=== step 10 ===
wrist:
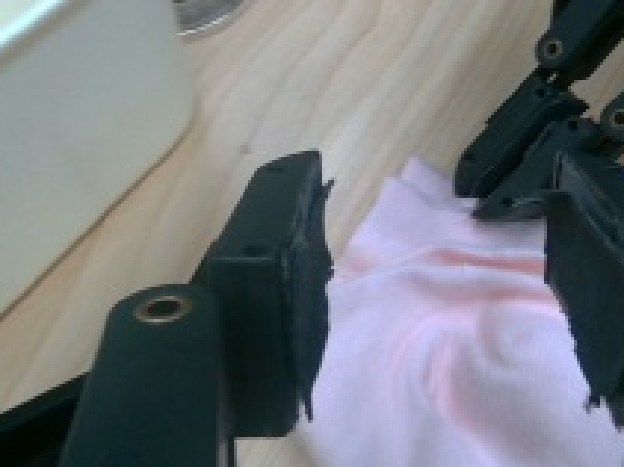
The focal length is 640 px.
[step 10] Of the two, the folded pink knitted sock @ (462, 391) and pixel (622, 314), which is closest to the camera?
pixel (622, 314)

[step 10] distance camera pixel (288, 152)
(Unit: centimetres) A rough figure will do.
21 cm

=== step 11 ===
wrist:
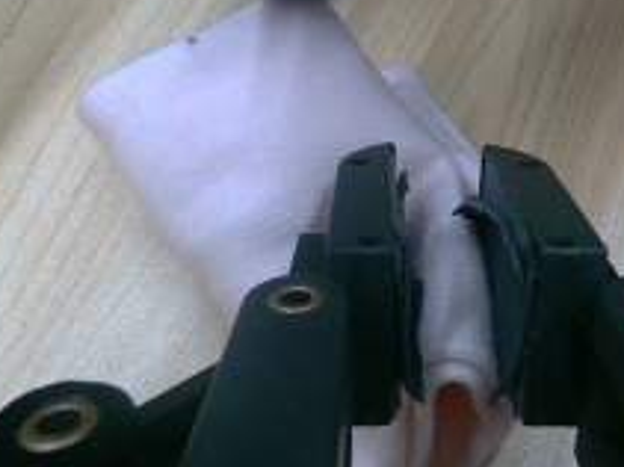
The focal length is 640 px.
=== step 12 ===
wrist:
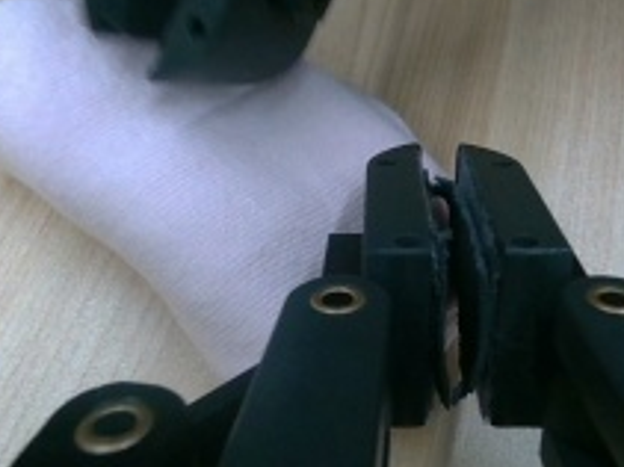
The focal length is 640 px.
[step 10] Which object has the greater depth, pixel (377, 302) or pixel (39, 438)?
pixel (377, 302)

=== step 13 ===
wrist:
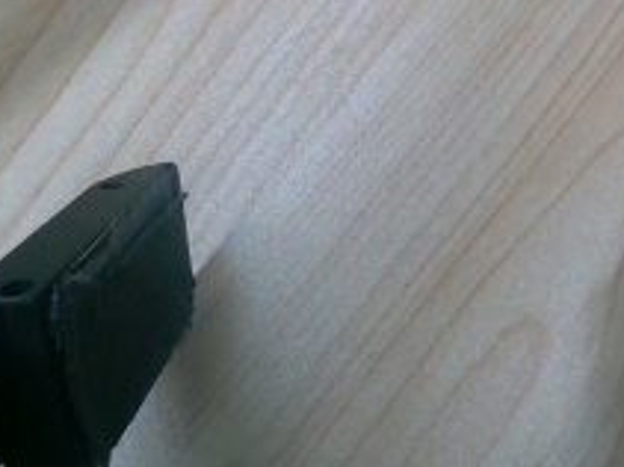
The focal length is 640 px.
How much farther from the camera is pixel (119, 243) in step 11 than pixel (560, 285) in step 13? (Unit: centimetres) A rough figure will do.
4 cm

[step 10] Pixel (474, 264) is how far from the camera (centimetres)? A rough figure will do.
18 cm

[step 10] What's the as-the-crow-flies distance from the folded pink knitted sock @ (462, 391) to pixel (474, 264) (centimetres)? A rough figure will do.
4 cm

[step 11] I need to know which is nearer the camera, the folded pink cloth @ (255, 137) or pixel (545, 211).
pixel (545, 211)

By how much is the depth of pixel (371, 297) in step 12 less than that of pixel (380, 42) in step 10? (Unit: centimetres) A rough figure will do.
17 cm

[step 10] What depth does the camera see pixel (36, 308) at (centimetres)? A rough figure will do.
19 cm

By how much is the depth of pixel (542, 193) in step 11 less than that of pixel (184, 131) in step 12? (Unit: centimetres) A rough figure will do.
3 cm

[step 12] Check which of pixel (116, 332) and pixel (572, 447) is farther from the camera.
pixel (116, 332)

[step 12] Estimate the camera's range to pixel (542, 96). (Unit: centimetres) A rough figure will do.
13 cm

